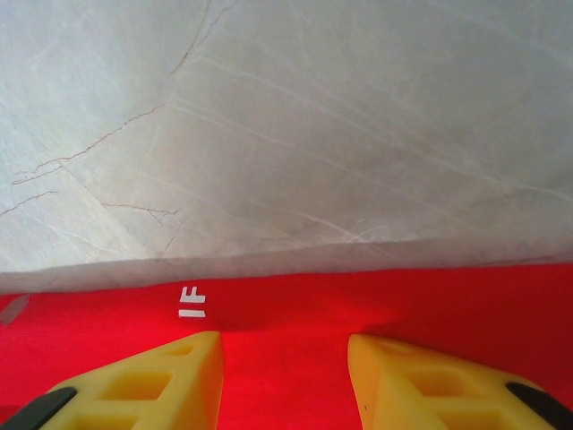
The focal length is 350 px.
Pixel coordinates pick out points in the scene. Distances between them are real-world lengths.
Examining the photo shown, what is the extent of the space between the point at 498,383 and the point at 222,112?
0.243 ft

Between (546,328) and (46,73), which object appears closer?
(546,328)

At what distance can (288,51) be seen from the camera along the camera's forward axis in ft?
0.21

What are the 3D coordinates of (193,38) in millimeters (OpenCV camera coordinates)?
(-18, -35, 69)

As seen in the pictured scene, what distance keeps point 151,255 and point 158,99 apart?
0.05 metres

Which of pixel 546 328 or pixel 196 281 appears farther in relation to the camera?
pixel 196 281

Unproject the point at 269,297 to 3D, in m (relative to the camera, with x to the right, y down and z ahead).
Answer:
(-0.003, 0.020, 0.088)

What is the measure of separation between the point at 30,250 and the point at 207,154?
0.10 m

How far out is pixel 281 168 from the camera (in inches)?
2.98

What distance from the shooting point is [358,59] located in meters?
0.06

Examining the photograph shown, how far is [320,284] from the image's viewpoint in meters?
0.08

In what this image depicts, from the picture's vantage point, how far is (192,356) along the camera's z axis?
7.5cm

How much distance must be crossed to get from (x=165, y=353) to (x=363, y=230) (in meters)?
0.05

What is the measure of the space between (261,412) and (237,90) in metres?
0.09

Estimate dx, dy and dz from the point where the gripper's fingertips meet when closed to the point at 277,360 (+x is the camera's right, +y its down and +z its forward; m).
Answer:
(-0.003, 0.004, 0.002)

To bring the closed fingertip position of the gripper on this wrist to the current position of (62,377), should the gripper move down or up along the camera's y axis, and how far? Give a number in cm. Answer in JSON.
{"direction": "down", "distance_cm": 2.5}

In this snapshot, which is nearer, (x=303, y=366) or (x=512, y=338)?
(x=512, y=338)

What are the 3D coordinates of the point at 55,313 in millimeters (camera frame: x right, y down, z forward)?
(-79, 34, 122)

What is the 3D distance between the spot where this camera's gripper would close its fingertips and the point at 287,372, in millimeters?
8

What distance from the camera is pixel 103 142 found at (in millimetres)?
92

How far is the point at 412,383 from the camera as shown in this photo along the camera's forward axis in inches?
2.53

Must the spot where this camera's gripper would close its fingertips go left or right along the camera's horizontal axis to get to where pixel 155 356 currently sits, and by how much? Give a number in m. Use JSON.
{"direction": "left", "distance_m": 0.029}

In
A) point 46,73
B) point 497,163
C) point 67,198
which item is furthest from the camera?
point 67,198

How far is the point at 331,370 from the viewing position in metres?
0.09

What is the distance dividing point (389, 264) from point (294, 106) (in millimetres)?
39

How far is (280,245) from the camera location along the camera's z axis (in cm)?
8.6

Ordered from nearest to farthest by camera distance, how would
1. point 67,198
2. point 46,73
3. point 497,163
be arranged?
point 497,163
point 46,73
point 67,198
